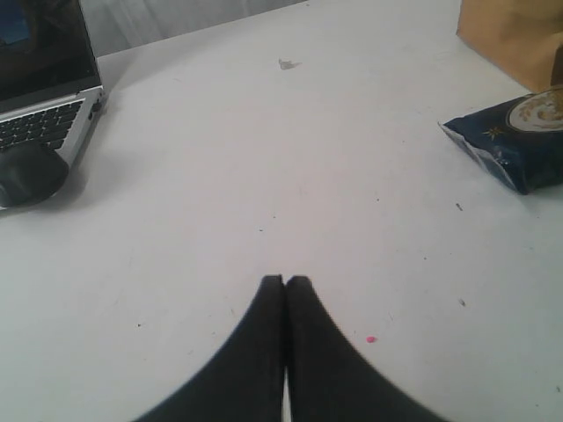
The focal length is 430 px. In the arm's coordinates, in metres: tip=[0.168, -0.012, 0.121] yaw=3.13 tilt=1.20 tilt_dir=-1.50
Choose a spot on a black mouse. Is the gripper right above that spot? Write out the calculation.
Black mouse: pixel (31, 171)
Spot straight below the gripper: below the image
Error right in the image ≈ -0.267 m
Error up in the image ≈ 0.252 m
Image right, in the arm's axes = (cos(yaw), sin(yaw)) = (cos(3.13), sin(3.13)) = (-1.000, 0.012)
Image up, in the arm's axes = (-sin(yaw), cos(yaw)) = (-0.012, -1.000)
Move = error right × image right + error up × image up = -0.267 × (-1.000, 0.012) + 0.252 × (-0.012, -1.000) = (0.264, -0.255) m
Goal = tip + move = (0.168, -0.012) + (0.264, -0.255) = (0.432, -0.267) m
Distance to move = √(0.264² + (-0.255)²) = 0.367 m
Lined up (within 0.02 m)? 0.367 ≥ 0.02, so no
